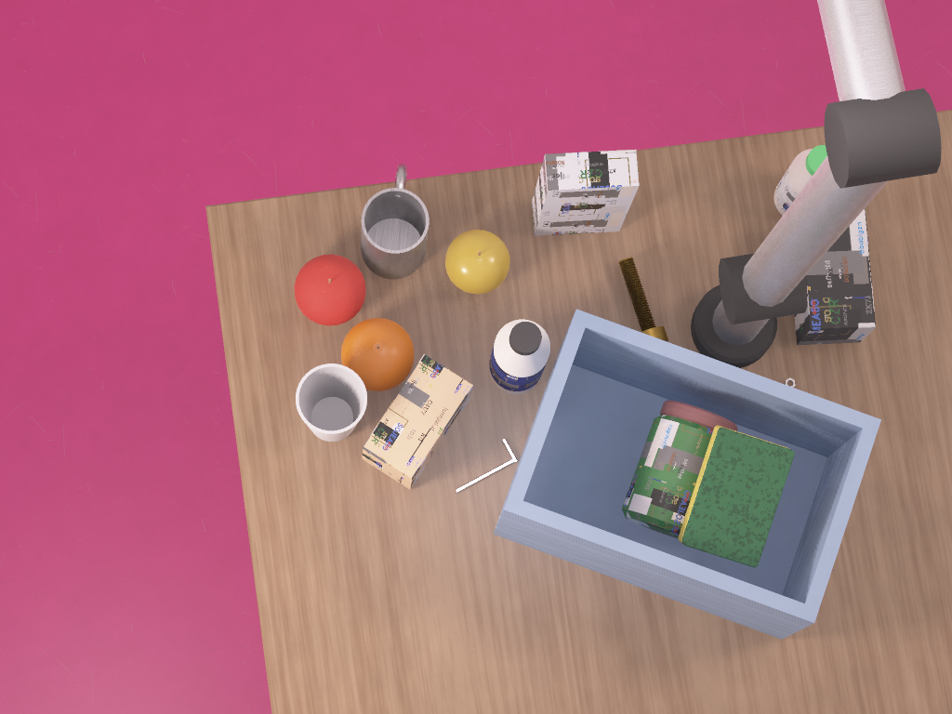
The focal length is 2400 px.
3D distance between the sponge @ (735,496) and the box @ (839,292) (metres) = 0.26
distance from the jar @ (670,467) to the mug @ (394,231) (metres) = 0.39
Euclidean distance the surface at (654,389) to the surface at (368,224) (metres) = 0.33
